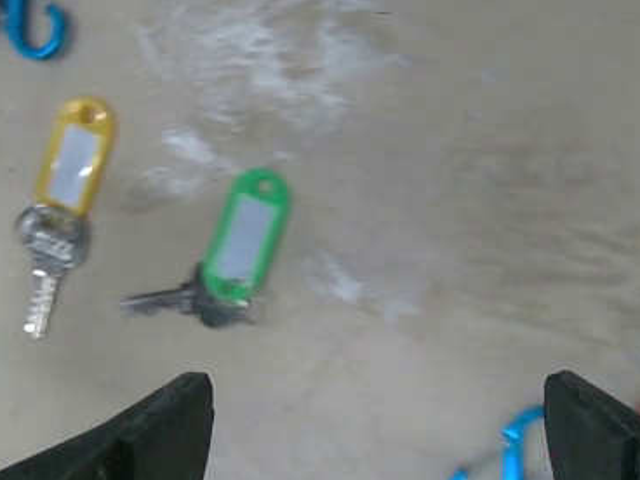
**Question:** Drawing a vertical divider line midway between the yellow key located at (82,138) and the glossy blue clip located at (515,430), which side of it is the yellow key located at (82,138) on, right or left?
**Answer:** left

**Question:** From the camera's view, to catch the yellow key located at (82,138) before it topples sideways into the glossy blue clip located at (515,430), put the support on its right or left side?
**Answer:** right

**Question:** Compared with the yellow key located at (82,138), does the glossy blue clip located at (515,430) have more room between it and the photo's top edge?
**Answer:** yes

